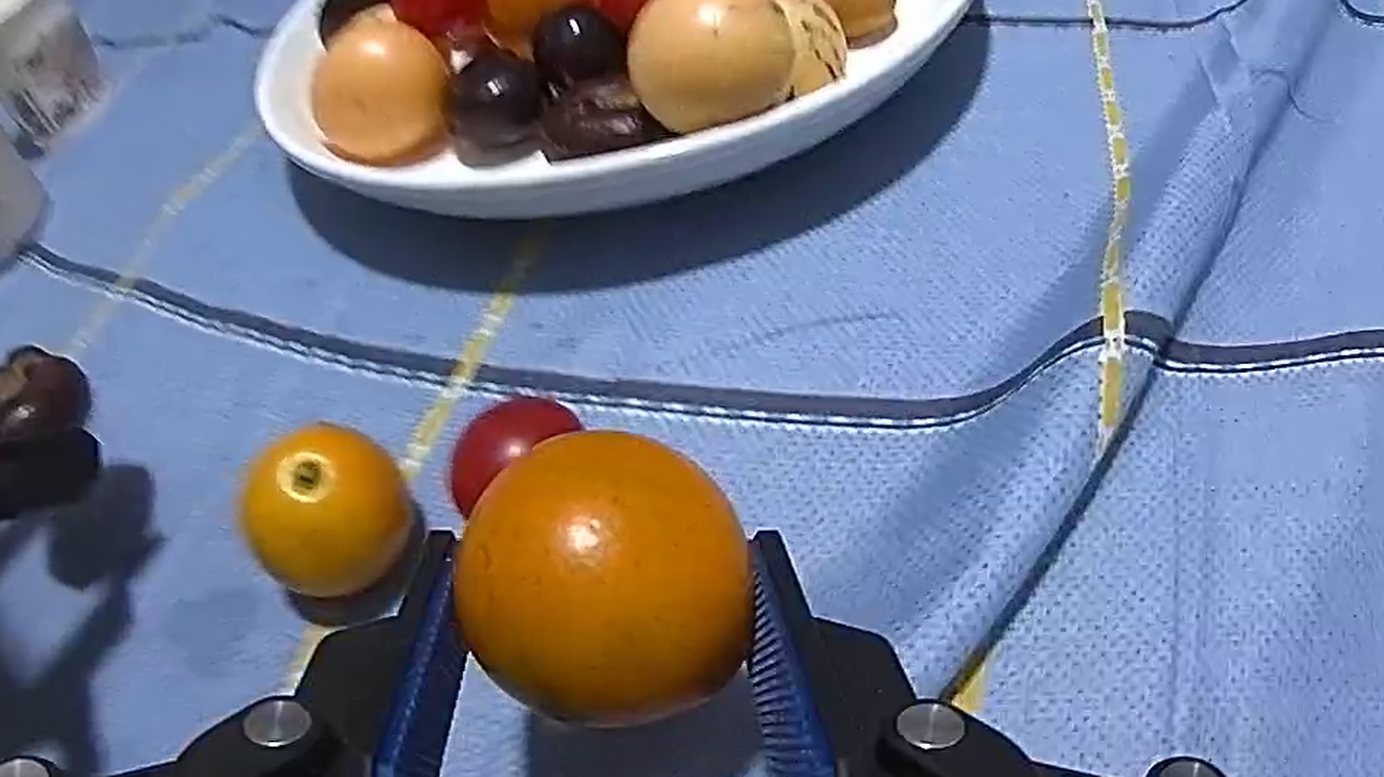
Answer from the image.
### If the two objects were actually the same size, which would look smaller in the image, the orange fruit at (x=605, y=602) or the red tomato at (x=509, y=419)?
the red tomato

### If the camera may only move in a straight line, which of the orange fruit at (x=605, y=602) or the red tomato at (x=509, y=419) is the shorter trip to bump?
the orange fruit

